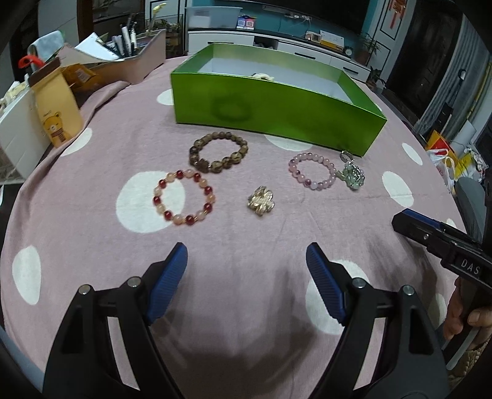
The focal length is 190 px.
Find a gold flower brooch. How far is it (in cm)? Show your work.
Position in the image: (260, 201)
Edge pixels: (253, 210), (271, 191)
Size in the image = sqrt((271 - 253)^2 + (210 - 191)^2) = 26 px
Actual size ≈ 2.3 cm
Depth = focal length * actual size / size in the image = 190 * 2.3 / 26 = 16.8 cm
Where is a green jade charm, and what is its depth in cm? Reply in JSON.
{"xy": [353, 178], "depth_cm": 20.5}
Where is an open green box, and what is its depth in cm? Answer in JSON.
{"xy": [276, 105], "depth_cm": 19.6}
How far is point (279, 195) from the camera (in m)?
0.18
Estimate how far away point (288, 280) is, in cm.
13.6
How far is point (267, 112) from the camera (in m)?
0.21
